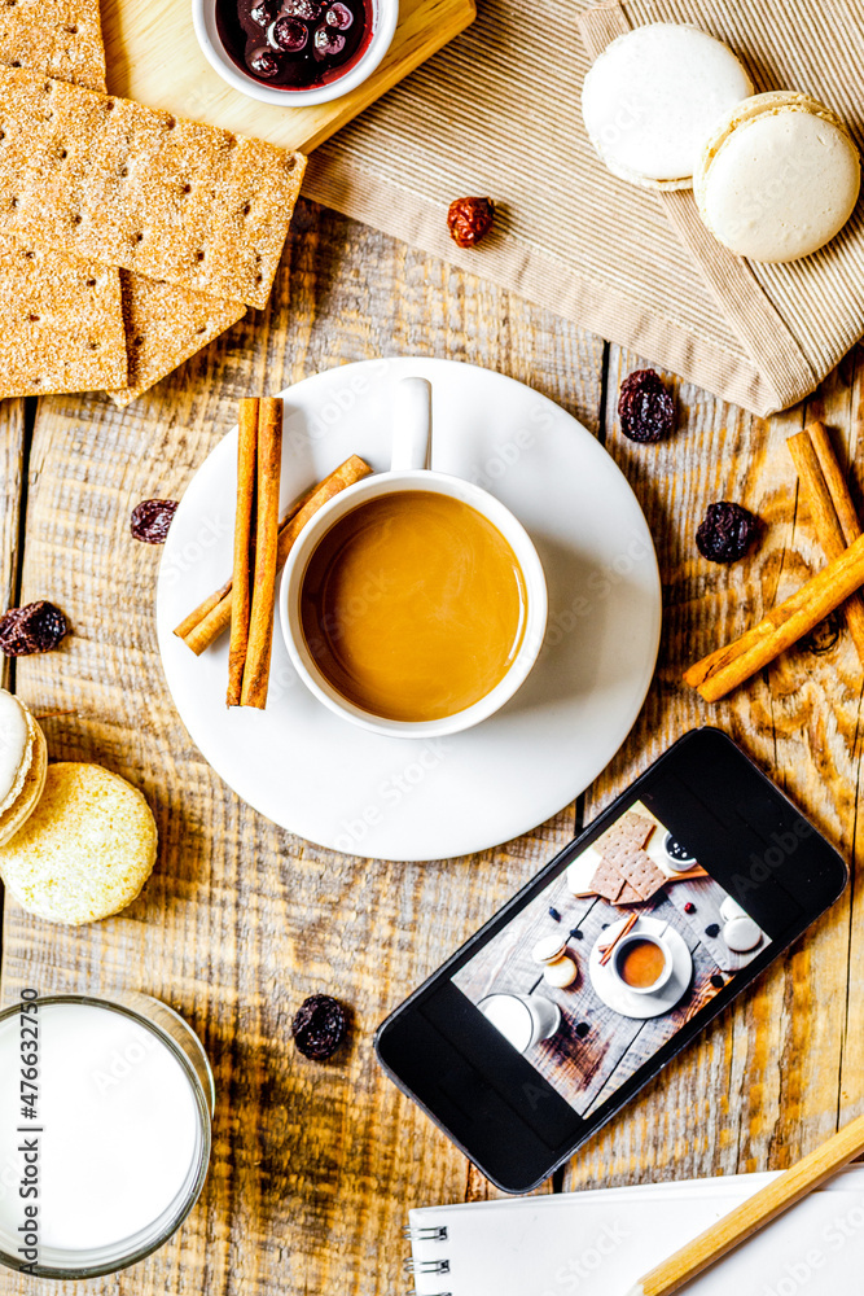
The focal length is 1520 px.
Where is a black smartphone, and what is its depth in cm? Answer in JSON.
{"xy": [609, 962], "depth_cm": 41.2}
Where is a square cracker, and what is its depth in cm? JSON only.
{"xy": [166, 329], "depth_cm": 40.7}
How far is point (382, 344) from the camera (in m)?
0.418
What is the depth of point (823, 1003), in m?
0.419
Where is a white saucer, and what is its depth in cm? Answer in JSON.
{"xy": [542, 713], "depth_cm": 39.7}
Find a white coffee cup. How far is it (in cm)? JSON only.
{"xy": [398, 482], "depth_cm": 37.3}
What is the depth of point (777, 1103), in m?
0.419
